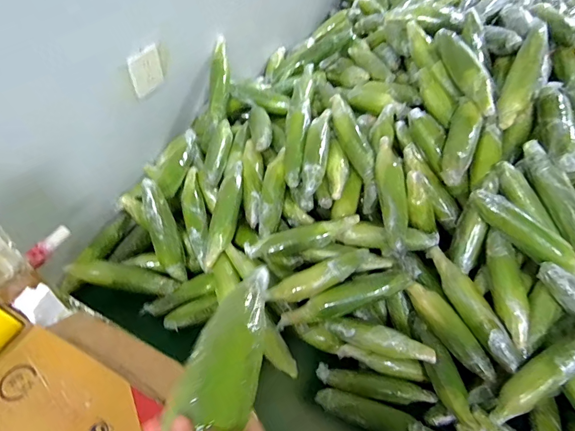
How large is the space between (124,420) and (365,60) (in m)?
1.079

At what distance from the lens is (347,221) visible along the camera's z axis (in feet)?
2.633

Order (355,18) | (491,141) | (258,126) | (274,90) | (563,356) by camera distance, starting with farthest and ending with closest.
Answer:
1. (355,18)
2. (274,90)
3. (258,126)
4. (491,141)
5. (563,356)

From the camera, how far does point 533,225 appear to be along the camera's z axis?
2.224 feet

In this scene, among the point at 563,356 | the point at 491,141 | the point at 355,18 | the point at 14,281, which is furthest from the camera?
the point at 355,18

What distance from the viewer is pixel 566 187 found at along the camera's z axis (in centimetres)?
70.1

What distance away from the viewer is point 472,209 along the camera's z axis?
0.740 m

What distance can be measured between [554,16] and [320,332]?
97.7cm

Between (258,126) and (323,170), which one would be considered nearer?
(323,170)

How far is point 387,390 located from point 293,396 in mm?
191

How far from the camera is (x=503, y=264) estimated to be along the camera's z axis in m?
0.689

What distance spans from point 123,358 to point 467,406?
592 mm

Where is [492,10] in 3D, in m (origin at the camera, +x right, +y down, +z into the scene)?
(0.533, -0.534, 0.997)

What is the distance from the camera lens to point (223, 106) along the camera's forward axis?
1.030 m

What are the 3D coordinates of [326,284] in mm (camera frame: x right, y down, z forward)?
(78, 139, 747)

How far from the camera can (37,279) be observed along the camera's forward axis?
0.525 m

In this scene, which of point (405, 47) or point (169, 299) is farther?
point (405, 47)

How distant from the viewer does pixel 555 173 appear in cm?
71.2

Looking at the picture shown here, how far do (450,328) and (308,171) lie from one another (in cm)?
42.3

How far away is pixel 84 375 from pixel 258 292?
1.053ft

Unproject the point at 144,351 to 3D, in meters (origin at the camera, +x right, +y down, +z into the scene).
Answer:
(-0.205, 0.196, 0.526)

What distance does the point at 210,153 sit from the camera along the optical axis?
96.4cm
